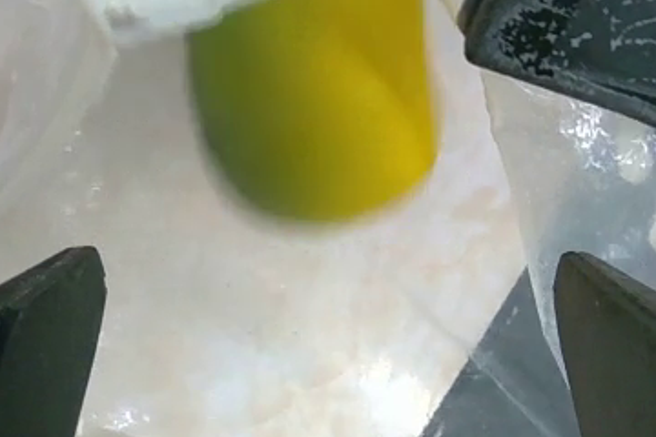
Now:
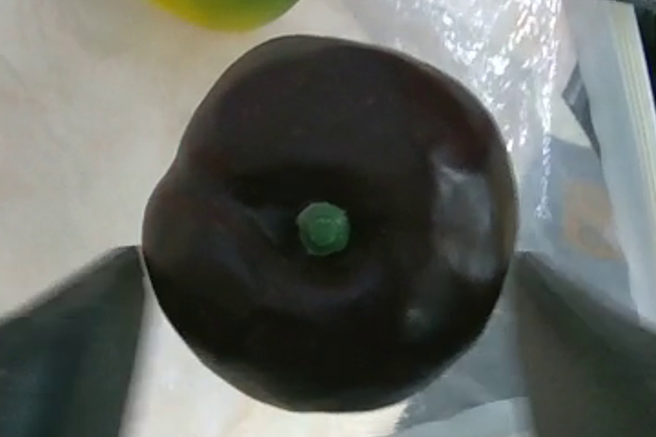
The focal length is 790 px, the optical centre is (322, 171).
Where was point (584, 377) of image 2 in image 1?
on the gripper
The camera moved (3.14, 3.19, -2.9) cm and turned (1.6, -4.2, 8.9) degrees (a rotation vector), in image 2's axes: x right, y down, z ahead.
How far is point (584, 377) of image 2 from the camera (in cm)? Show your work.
Same point in image 1: it moves with the camera, so can't triangulate
Depth by eye ≈ 10.4 cm
